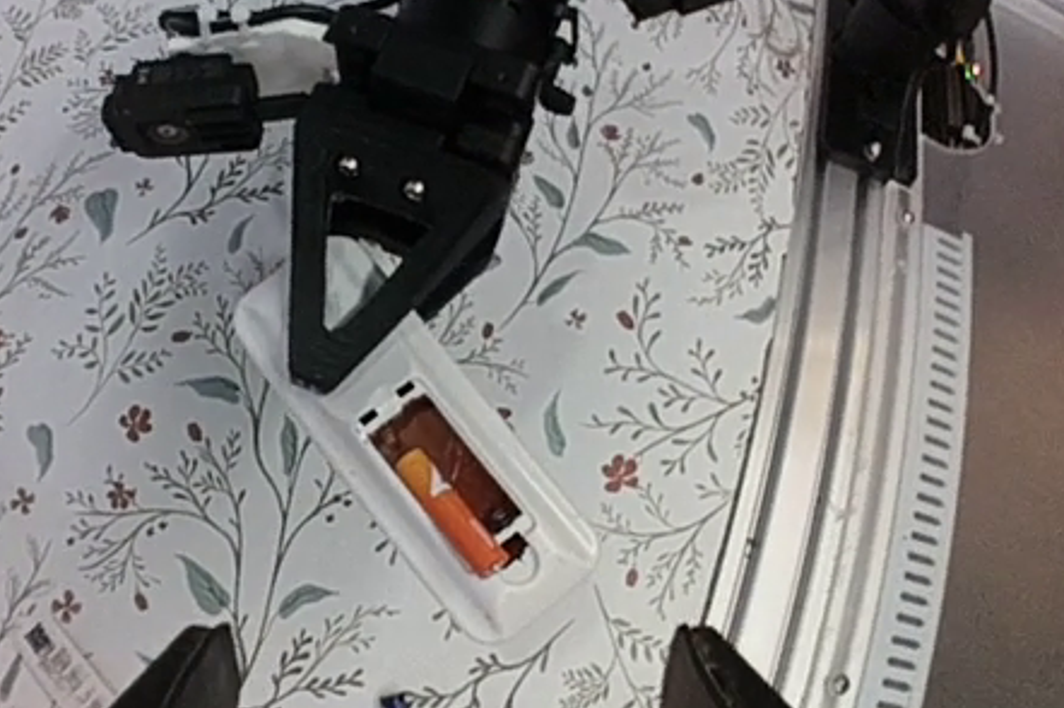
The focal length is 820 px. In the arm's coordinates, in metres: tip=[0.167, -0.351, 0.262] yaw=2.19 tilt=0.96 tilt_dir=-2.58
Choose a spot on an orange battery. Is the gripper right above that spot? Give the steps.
Orange battery: at (441, 502)
Where the gripper would land: (393, 677)
Error right in the image: about 0.008 m
Error up in the image: about 0.049 m
Image right, in the arm's axes = (cos(yaw), sin(yaw)) = (cos(2.19), sin(2.19)) = (-0.580, 0.814)
Image up, in the arm's axes = (-sin(yaw), cos(yaw)) = (-0.814, -0.580)
Move = error right * image right + error up * image up = 0.008 * (-0.580, 0.814) + 0.049 * (-0.814, -0.580) = (-0.045, -0.022) m
Goal = tip + move = (0.167, -0.351) + (-0.045, -0.022) = (0.122, -0.373) m
Length of the move = sqrt((-0.045)^2 + (-0.022)^2) = 0.050 m
Lined up (within 0.02 m)? 0.050 >= 0.02, so no
